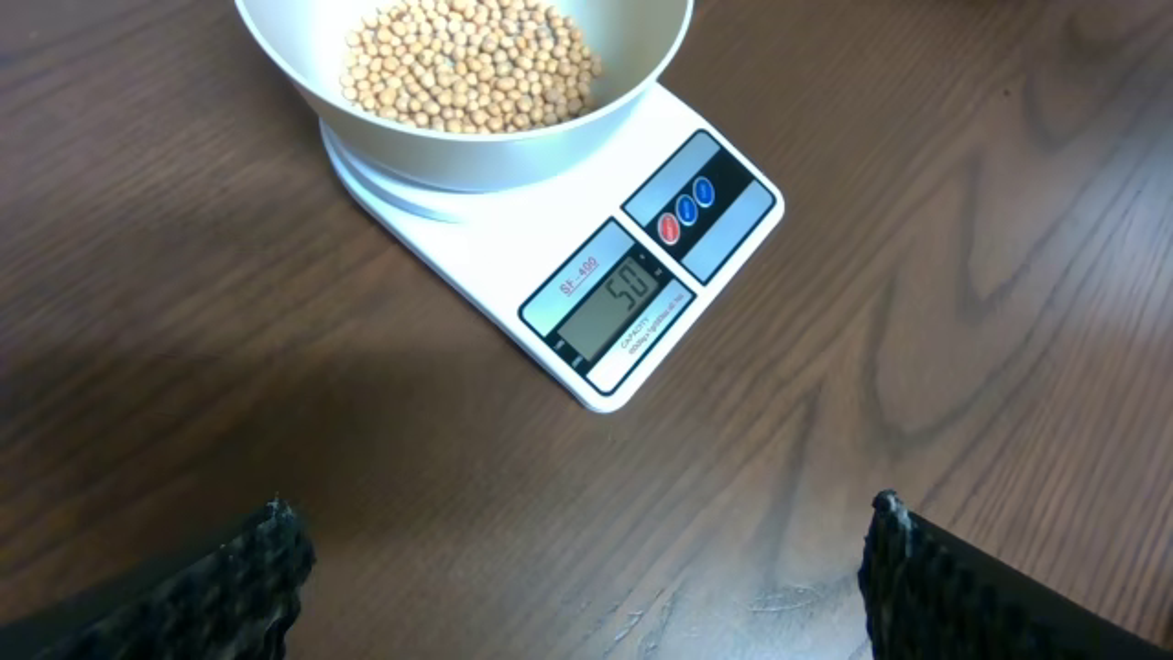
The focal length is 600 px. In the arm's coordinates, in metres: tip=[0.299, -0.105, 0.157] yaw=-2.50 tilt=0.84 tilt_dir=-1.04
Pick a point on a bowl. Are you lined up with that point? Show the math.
Bowl: pixel (633, 28)
Where the gripper would land if lowered straight down: (539, 553)
Gap right in the picture ≈ 0.029 m
Gap up in the picture ≈ 0.212 m
Picture right, in the arm's axes = (cos(yaw), sin(yaw)) = (cos(-2.50), sin(-2.50)) = (-0.801, -0.598)
Picture up, in the arm's axes = (-sin(yaw), cos(yaw)) = (0.598, -0.801)
Move = gap right × picture right + gap up × picture up = 0.029 × (-0.801, -0.598) + 0.212 × (0.598, -0.801) = (0.104, -0.187) m
Goal = tip + move = (0.299, -0.105) + (0.104, -0.187) = (0.403, -0.292) m
Length of the move = √(0.104² + (-0.187)²) = 0.214 m
Lined up (within 0.02 m)? 0.214 ≥ 0.02, so no
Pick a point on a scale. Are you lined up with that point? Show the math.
Scale: pixel (592, 255)
Where the gripper would land if lowered straight down: (539, 553)
Gap right in the picture ≈ 0.018 m
Gap up in the picture ≈ 0.128 m
Picture right, in the arm's axes = (cos(yaw), sin(yaw)) = (cos(-2.50), sin(-2.50)) = (-0.801, -0.598)
Picture up, in the arm's axes = (-sin(yaw), cos(yaw)) = (0.598, -0.801)
Move = gap right × picture right + gap up × picture up = 0.018 × (-0.801, -0.598) + 0.128 × (0.598, -0.801) = (0.062, -0.113) m
Goal = tip + move = (0.299, -0.105) + (0.062, -0.113) = (0.361, -0.218) m
Length of the move = √(0.062² + (-0.113)²) = 0.129 m
Lined up (within 0.02 m)? 0.129 ≥ 0.02, so no
